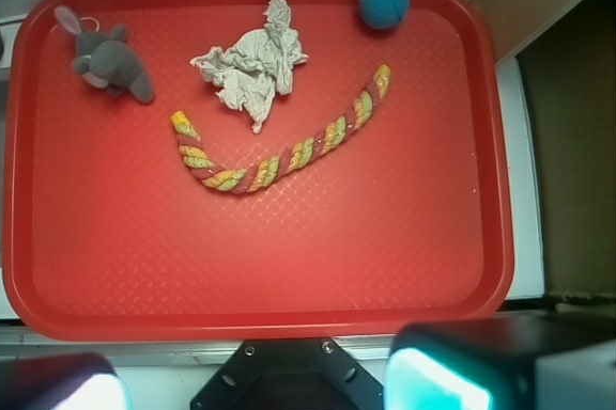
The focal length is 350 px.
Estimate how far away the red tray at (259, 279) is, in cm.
28.3
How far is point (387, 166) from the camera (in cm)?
28.6
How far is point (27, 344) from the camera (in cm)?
27.8
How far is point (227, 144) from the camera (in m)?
0.284
